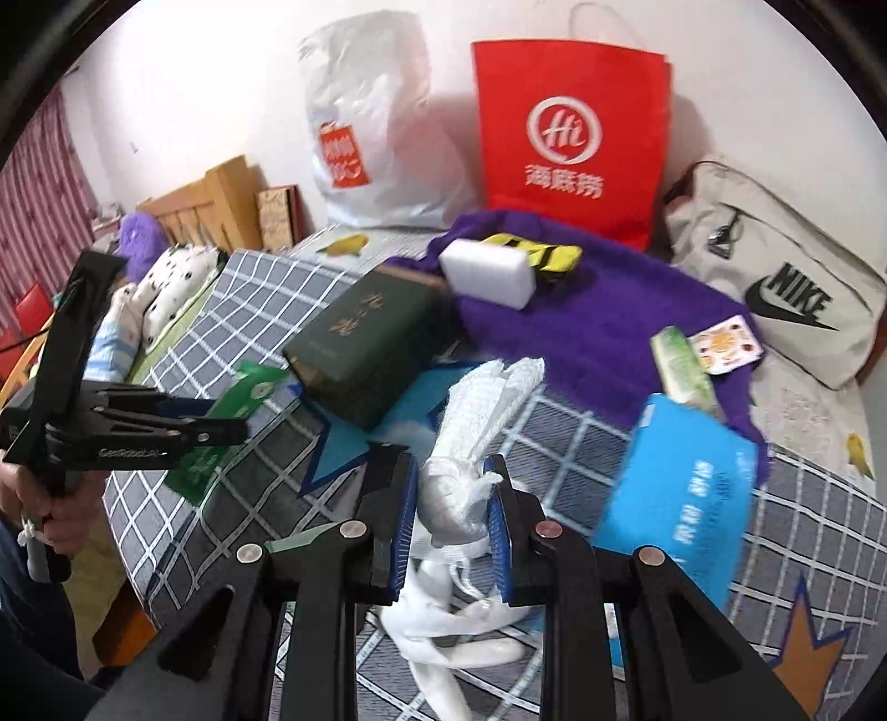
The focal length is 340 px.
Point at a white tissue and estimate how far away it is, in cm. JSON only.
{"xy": [497, 274], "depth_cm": 28.9}
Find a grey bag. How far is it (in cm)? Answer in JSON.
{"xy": [715, 246], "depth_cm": 27.1}
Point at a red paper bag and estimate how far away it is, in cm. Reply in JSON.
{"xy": [574, 116], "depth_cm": 27.6}
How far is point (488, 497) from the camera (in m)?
0.104
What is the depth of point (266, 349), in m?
0.324
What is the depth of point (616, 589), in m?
0.062
